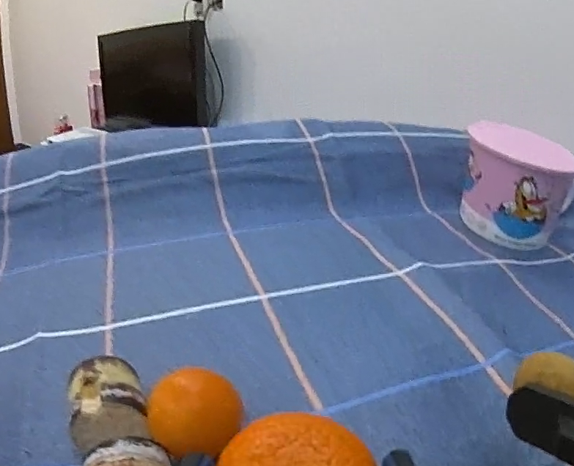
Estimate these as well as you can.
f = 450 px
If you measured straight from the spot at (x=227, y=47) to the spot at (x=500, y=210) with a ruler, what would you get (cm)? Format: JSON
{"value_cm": 144.9}

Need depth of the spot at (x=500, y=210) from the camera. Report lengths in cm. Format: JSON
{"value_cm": 33.2}

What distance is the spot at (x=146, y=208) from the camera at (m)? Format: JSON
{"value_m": 0.343}

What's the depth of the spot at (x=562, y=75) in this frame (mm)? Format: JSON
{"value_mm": 817}

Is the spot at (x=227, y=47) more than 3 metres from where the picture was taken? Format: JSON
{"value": false}

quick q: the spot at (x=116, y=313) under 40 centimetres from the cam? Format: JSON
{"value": true}

